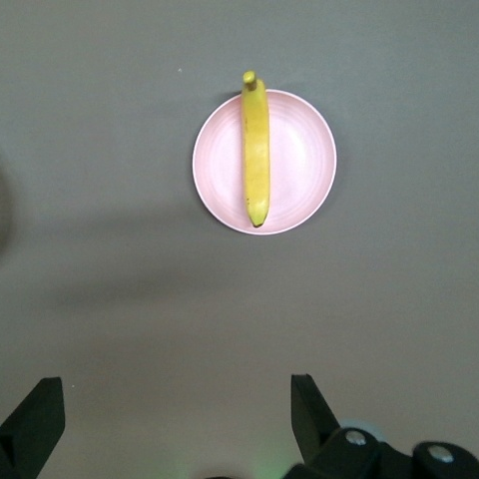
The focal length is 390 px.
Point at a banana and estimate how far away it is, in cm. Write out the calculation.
Position in the image: (254, 149)
Edges: (254, 72), (257, 226)
Apparent size = √((257 − 254)² + (226 − 72)²) = 154 px
Actual size ≈ 19.6 cm
Distance = focal length × actual size ÷ apparent size = 390 × 19.6 ÷ 154 = 49.6 cm
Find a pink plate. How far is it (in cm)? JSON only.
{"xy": [305, 159], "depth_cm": 54.5}
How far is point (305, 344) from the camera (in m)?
0.611
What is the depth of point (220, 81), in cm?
53.2
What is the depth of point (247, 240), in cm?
57.9
